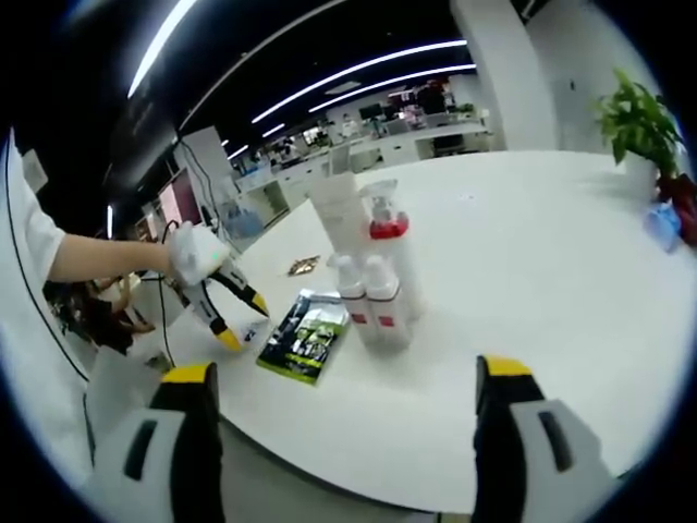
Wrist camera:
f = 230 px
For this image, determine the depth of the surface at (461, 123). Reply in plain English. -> Maybe 268.5 cm.
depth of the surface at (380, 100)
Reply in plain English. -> I'd say 422.8 cm.
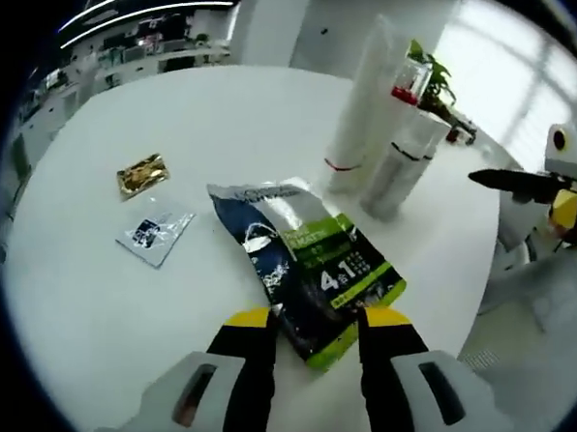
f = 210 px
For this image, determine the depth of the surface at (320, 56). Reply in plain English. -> Maybe 230.1 cm.
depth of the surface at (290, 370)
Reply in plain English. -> I'd say 10.1 cm.
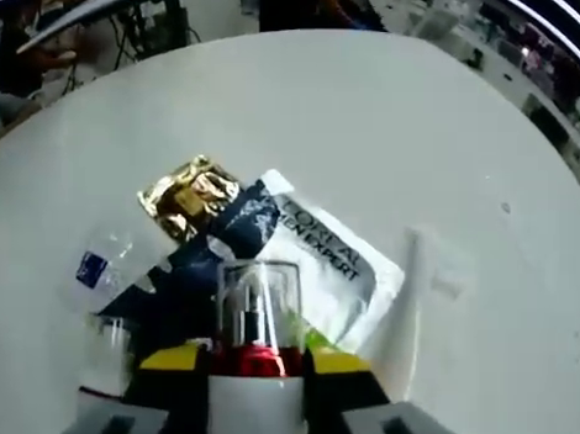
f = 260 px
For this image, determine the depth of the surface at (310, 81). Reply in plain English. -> Maybe 28.3 cm.
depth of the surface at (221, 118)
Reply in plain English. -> I'd say 22.4 cm.
